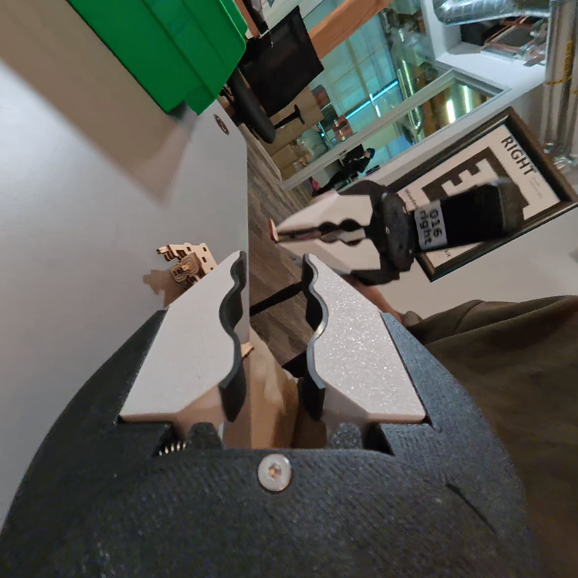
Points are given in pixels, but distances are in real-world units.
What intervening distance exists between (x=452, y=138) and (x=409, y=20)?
327.2 centimetres

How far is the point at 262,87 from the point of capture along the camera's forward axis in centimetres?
214.9

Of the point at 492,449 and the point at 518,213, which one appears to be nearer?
the point at 492,449

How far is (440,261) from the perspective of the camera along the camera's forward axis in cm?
64.9

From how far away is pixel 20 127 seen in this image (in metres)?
0.132

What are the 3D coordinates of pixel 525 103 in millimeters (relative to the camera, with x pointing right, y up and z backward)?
(2066, 1634, -2485)

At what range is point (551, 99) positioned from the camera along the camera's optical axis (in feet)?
7.329

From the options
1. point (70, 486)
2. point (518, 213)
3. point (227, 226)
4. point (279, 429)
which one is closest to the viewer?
point (70, 486)

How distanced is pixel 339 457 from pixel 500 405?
0.277m

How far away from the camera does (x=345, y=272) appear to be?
21.0cm

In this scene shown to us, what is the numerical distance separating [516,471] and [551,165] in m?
0.642

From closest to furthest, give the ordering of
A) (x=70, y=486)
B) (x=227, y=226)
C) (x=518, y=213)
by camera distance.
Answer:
1. (x=70, y=486)
2. (x=518, y=213)
3. (x=227, y=226)

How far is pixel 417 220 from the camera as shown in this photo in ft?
0.884

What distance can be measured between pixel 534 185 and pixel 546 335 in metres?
0.477

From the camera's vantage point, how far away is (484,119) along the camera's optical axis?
2.519m

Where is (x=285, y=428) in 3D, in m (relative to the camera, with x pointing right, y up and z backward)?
(-0.006, -0.156, -0.318)

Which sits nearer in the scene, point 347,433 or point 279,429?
point 347,433

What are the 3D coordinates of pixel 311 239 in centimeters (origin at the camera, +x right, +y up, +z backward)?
(1.5, 3.4, -18.9)

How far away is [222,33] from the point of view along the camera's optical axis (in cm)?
22.7

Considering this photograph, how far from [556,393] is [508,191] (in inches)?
6.92

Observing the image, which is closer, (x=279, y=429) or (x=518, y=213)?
(x=518, y=213)

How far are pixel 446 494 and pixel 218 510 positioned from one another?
0.038 meters

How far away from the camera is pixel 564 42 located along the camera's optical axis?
194.2 cm
